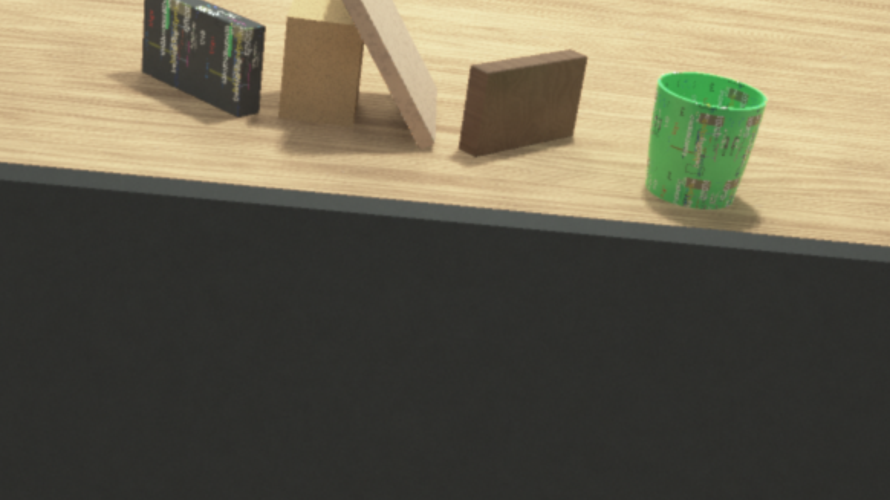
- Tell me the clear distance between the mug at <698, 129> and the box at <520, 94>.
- 8 cm.
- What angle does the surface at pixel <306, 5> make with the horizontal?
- 0 degrees.
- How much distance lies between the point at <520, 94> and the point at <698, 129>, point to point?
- 15 cm.
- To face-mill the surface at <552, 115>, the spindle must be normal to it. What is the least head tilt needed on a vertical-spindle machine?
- 90 degrees.
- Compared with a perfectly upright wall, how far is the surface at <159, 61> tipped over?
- 0 degrees.
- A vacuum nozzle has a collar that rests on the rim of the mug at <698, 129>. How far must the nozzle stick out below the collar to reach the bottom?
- 8 cm.
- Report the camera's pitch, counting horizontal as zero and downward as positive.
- 25 degrees.
